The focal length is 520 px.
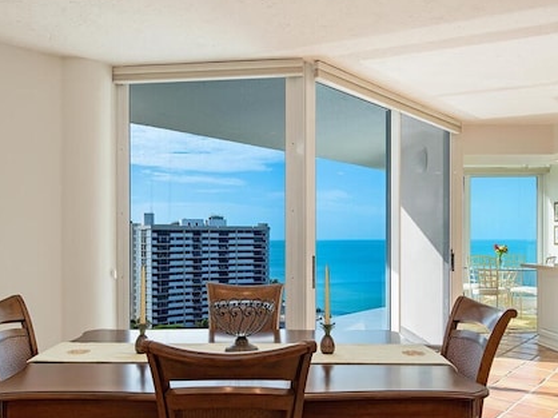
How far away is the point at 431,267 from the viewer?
520cm

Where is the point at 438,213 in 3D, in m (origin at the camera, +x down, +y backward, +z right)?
(0.05, -5.25, 1.56)

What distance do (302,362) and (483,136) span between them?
214 inches

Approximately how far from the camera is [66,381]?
1591 mm

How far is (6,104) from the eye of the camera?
3.19m

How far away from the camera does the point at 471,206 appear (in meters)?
9.43

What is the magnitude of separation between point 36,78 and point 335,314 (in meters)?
2.73

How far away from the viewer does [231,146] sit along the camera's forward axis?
3944 mm

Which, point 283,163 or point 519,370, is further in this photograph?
point 519,370

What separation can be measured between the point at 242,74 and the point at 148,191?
109cm

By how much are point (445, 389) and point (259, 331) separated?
119 cm

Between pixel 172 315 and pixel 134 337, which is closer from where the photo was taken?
pixel 134 337

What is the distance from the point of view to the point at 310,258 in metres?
3.72

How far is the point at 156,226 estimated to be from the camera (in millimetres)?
3886

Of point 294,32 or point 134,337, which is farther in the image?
point 294,32

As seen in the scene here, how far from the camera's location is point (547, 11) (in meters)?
3.01

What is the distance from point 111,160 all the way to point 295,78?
1.44 metres

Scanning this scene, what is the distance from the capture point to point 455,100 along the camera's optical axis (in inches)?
196

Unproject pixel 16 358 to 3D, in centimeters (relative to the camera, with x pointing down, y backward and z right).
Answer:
(60, -203, -106)

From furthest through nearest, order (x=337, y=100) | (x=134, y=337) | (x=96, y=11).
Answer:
(x=337, y=100) > (x=96, y=11) > (x=134, y=337)

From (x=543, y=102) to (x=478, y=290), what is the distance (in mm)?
3630

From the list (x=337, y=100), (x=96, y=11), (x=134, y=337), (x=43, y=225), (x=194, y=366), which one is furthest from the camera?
(x=337, y=100)

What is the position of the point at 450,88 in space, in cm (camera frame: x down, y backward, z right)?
(-101, -458, 144)
